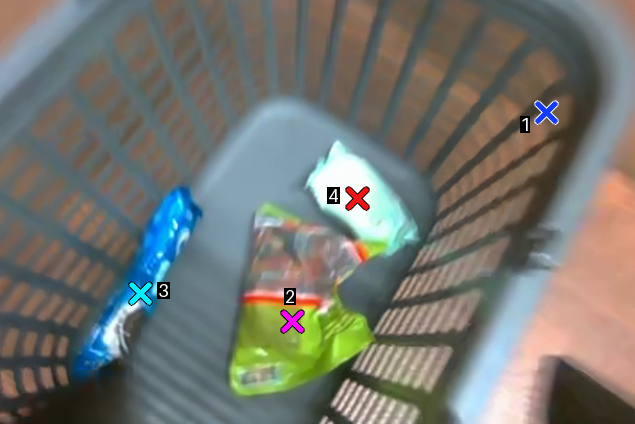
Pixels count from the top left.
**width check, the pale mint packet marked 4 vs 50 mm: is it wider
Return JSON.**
{"answer": true}

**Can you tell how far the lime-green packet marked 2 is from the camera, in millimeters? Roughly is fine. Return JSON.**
{"answer_mm": 429}

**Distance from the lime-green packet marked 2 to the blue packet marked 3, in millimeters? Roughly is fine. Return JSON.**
{"answer_mm": 135}

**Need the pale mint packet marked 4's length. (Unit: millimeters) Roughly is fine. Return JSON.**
{"answer_mm": 119}

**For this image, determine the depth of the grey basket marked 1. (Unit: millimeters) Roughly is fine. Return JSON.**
{"answer_mm": 310}

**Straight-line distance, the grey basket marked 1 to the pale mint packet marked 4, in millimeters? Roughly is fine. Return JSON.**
{"answer_mm": 197}

